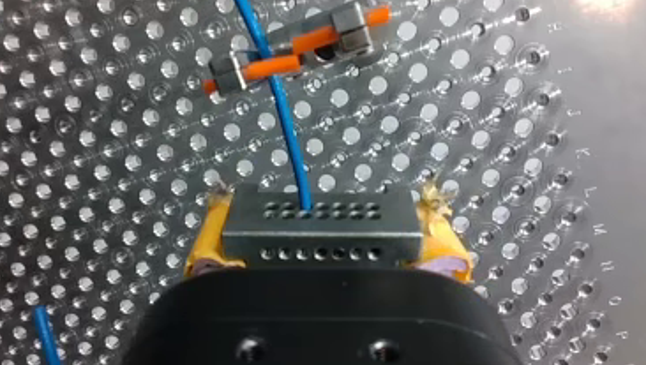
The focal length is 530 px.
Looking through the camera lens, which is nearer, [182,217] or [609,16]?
[609,16]

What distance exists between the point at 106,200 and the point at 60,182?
29mm

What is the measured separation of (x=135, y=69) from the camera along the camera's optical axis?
0.279 meters

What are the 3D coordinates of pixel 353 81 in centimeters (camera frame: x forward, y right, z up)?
(26.3, 1.5, 5.0)

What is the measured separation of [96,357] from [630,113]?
1.081ft

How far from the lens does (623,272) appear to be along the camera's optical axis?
26.7cm

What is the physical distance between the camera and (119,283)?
12.40 inches

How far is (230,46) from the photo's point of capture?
26.8 centimetres

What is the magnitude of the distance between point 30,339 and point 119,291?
0.076 m

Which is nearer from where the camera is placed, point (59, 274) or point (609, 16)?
point (609, 16)

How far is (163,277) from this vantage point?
31.0cm

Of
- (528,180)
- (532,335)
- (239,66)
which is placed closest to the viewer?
(239,66)

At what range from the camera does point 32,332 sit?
33.5 cm

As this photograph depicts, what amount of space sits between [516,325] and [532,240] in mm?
48

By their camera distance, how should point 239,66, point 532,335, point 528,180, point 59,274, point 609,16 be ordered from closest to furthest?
1. point 239,66
2. point 609,16
3. point 528,180
4. point 532,335
5. point 59,274

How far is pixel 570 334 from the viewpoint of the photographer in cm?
28.0

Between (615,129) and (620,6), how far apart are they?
0.055 metres

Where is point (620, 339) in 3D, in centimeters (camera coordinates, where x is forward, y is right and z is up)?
(27.6, 15.5, -8.2)

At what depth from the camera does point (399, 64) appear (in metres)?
0.257

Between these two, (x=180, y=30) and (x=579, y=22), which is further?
(x=180, y=30)

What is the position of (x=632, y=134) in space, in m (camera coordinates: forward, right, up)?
(0.249, 0.145, 0.022)

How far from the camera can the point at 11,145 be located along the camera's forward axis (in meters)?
0.303

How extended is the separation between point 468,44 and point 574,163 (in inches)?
3.03
